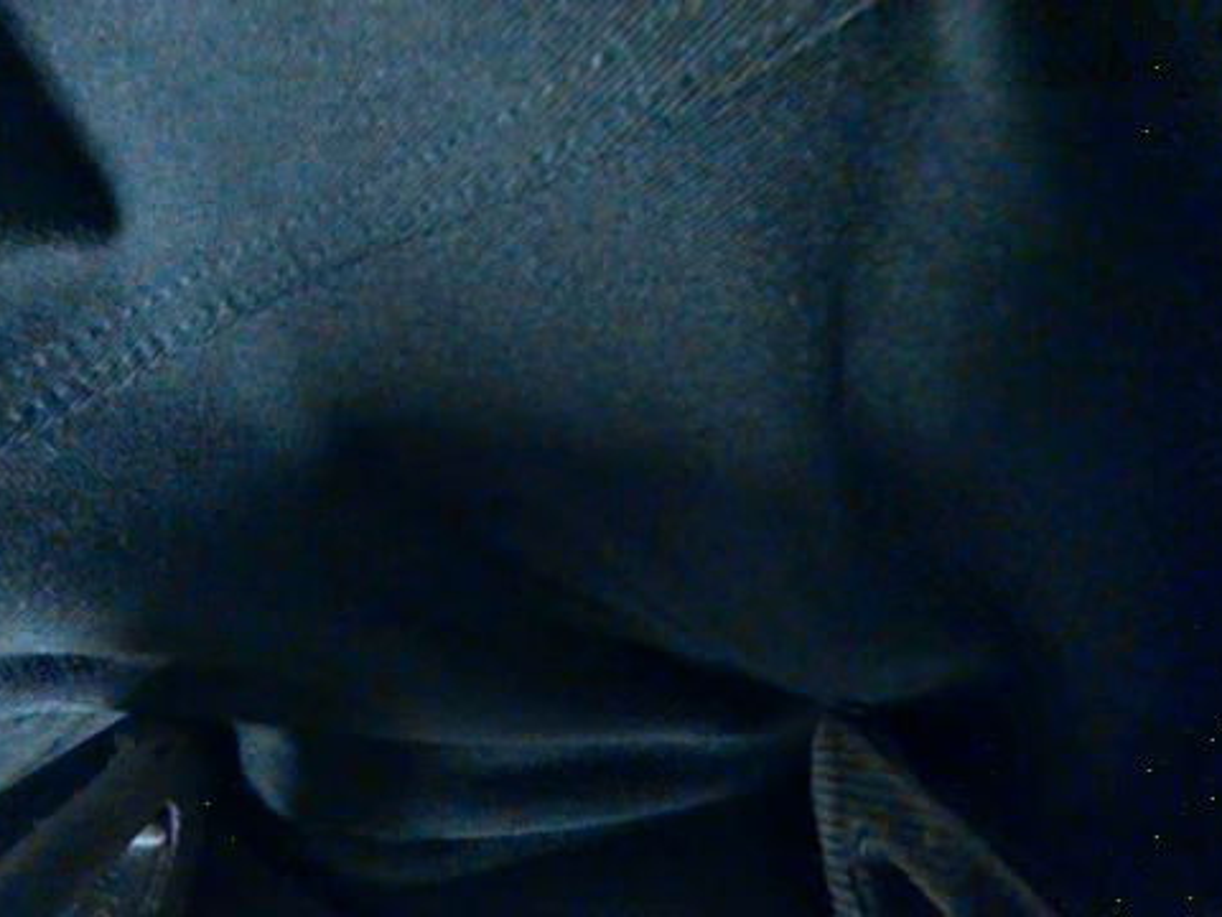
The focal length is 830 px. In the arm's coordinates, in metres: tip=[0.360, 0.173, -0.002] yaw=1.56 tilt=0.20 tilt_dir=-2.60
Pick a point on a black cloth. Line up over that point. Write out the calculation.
Black cloth: pixel (497, 393)
Going straight down, the gripper lands at: (513, 755)
Error right in the picture ≈ -0.001 m
Error up in the picture ≈ 0.043 m
Picture right, in the arm's axes = (cos(yaw), sin(yaw)) = (cos(1.56), sin(1.56)) = (0.011, 1.000)
Picture up, in the arm's axes = (-sin(yaw), cos(yaw)) = (-1.000, 0.011)
Move = error right × picture right + error up × picture up = -0.001 × (0.011, 1.000) + 0.043 × (-1.000, 0.011) = (-0.043, -0.001) m
Target = tip + move = (0.360, 0.173) + (-0.043, -0.001) = (0.317, 0.172) m
Distance to move = √((-0.043)² + (-0.001)²) = 0.043 m
Already lined up (within 0.02 m)? 0.043 ≥ 0.02, so no
